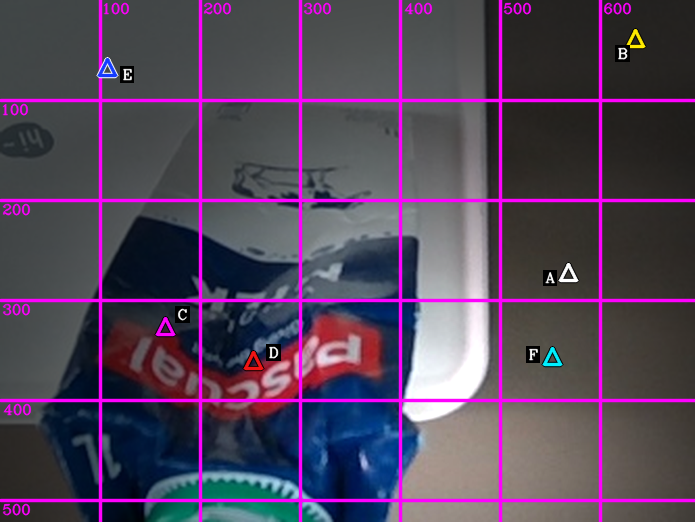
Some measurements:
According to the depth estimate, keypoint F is 0.375 m from the camera.
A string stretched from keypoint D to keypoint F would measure 0.260 m.
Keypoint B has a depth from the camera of 0.323 m.
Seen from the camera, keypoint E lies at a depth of 0.342 m.
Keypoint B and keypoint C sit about 0.250 m from each other.
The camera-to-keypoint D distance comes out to 0.141 m.
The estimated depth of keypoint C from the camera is 0.145 m.
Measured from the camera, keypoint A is 0.360 m away.
